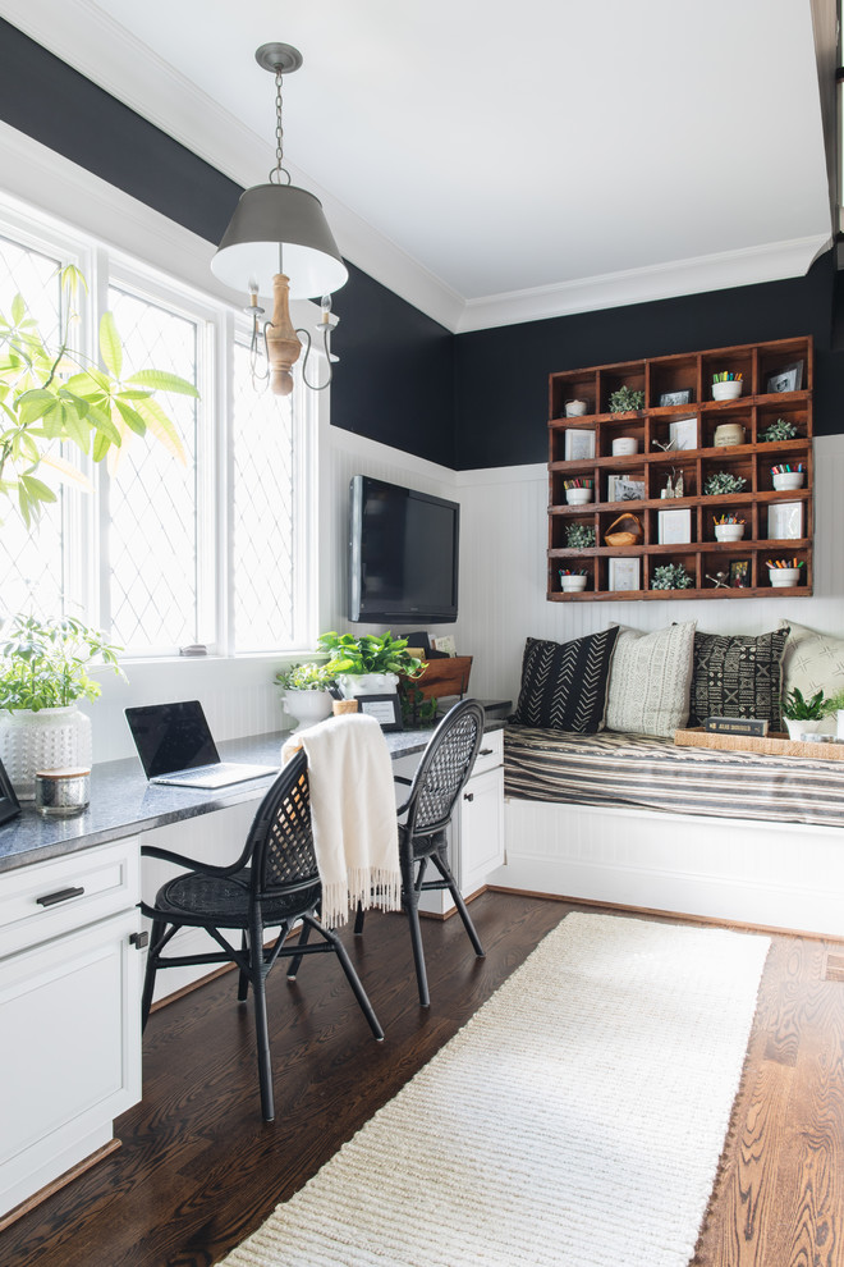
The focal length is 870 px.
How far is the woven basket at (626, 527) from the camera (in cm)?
430.9
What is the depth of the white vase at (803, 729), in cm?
349.0
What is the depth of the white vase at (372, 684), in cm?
323.8
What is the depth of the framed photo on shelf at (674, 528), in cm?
416.0
